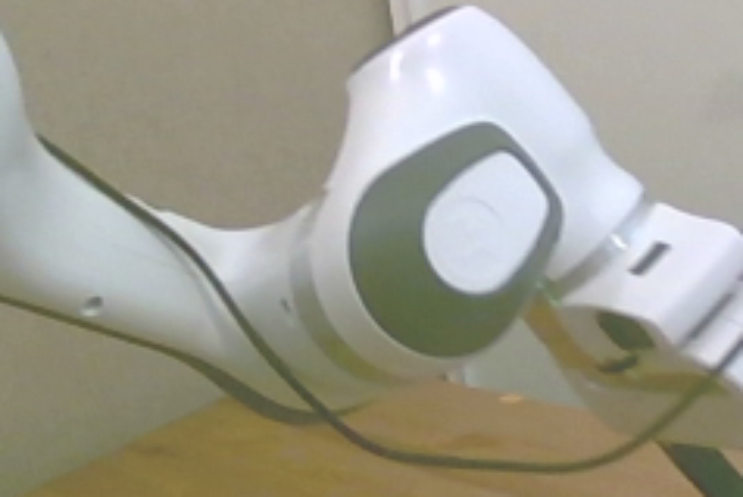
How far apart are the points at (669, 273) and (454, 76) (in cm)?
12.9
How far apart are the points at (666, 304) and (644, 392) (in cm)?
11.2
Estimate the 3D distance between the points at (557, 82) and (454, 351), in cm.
14.7
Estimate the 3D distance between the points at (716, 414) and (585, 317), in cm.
8.0
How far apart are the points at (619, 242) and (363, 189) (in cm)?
12.6
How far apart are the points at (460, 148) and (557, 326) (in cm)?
11.0
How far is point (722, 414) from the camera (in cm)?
56.8
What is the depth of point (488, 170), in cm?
50.6
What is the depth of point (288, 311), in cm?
52.5
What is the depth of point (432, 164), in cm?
50.3
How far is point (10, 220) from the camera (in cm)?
46.7
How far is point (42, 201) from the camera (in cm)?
49.9
